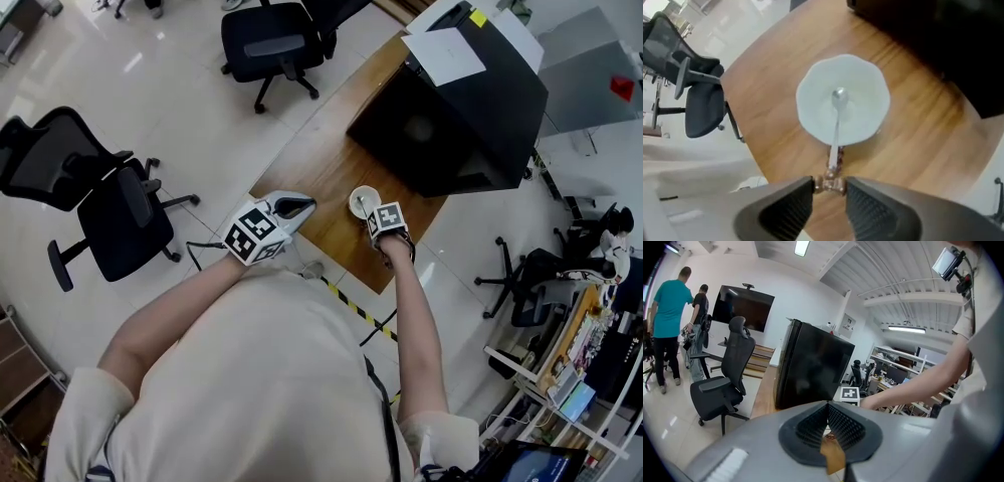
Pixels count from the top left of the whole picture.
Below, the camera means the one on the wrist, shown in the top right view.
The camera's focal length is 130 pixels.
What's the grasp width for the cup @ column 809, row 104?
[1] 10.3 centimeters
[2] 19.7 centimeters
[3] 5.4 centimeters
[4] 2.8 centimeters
[1] 10.3 centimeters
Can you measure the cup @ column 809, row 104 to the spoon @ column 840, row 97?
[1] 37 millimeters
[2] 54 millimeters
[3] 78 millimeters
[1] 37 millimeters
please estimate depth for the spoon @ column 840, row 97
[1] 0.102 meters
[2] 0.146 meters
[2] 0.146 meters
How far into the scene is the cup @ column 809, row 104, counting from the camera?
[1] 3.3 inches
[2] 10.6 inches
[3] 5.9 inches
[3] 5.9 inches
